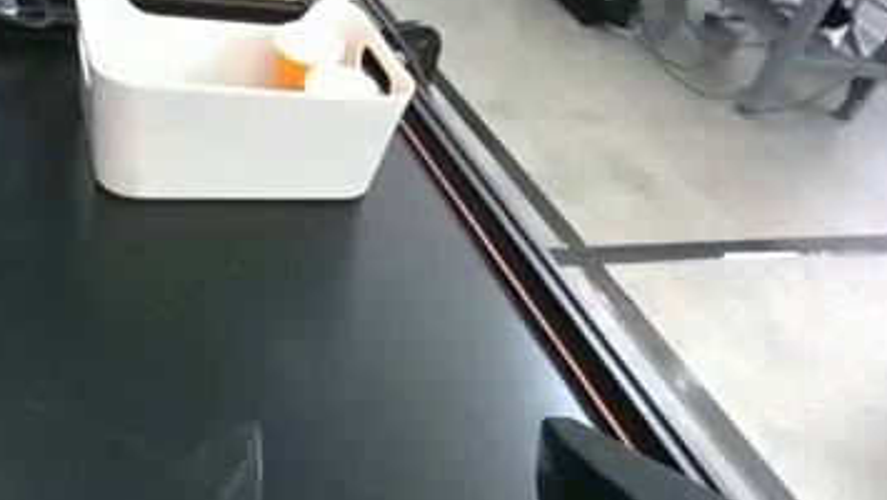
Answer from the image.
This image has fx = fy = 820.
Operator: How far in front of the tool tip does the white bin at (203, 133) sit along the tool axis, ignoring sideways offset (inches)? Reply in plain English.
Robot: About 14.8 inches.
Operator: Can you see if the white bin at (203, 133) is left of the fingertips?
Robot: Yes.
